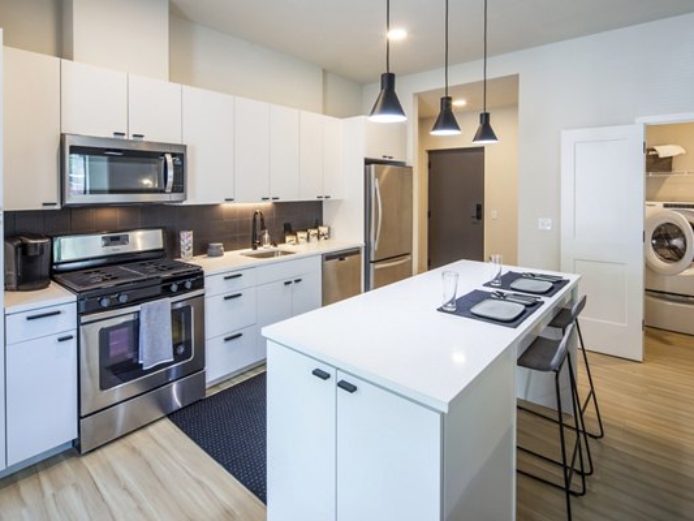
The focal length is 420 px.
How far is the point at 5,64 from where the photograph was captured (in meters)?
2.21

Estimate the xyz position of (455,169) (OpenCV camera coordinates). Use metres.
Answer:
(1.68, -1.41, 6.64)

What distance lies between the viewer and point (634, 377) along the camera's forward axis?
138 inches

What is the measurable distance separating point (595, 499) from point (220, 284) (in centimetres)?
257

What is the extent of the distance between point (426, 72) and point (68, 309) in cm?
441

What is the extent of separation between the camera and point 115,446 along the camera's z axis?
7.96 feet

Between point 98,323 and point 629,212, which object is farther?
point 629,212

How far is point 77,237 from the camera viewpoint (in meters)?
2.67

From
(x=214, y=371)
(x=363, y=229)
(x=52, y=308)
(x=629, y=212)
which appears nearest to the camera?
(x=52, y=308)

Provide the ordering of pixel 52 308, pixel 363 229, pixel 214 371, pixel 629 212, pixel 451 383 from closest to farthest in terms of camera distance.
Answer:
pixel 451 383
pixel 52 308
pixel 214 371
pixel 629 212
pixel 363 229

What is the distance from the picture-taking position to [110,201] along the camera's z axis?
2.66 m

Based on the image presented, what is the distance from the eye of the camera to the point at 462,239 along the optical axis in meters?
6.72

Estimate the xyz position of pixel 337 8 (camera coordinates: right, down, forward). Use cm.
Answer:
(-7, -194, 324)

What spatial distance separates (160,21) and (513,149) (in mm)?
4748

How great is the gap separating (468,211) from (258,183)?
3.93 m

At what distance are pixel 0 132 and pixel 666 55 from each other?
4755mm

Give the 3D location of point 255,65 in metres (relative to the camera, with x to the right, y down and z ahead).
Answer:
(-0.89, -1.89, 4.06)

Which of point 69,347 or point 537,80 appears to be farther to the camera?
point 537,80

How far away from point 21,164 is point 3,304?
0.82 metres

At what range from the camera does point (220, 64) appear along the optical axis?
148 inches

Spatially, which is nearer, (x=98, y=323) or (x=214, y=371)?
(x=98, y=323)

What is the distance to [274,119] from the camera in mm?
3795

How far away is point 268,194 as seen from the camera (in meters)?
3.81
